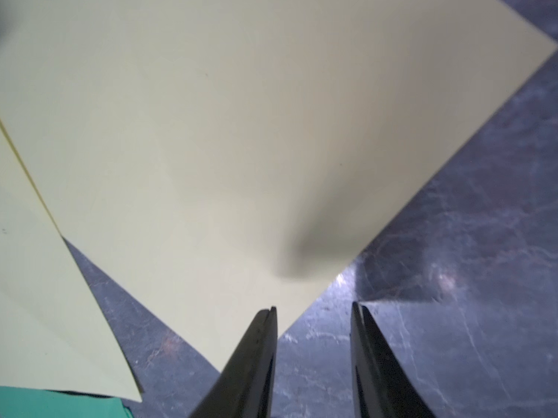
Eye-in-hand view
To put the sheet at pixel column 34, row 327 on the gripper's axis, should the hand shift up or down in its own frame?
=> down
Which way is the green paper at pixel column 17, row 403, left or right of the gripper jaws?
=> left
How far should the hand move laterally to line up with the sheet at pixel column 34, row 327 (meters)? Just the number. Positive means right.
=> -0.198
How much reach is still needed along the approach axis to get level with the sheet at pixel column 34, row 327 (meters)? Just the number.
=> 0.054
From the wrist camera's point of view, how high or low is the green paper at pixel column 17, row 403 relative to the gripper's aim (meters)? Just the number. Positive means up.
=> -0.175
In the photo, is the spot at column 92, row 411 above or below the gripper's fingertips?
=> below
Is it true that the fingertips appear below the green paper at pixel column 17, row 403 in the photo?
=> no
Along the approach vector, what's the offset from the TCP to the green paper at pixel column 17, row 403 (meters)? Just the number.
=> 0.055
